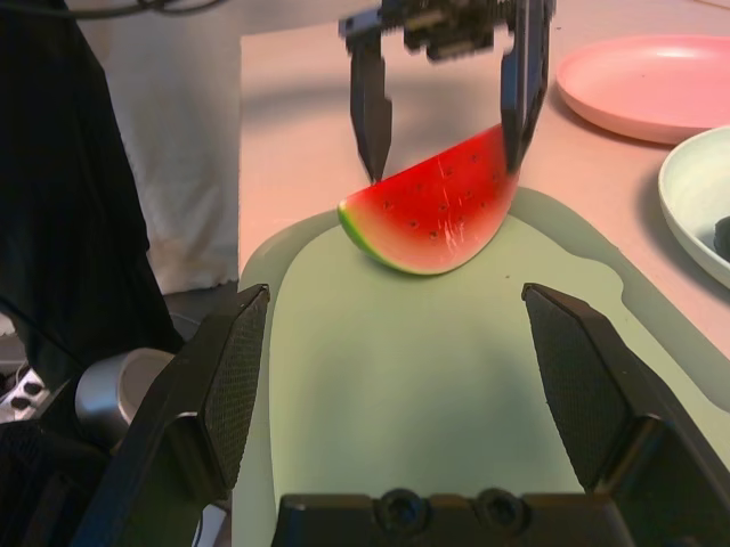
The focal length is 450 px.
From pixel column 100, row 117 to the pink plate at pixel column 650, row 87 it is 0.57 m.
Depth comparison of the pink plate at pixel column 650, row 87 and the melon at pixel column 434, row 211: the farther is the pink plate.
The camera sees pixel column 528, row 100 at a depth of 0.21 m.
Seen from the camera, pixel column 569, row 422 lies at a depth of 0.10 m.
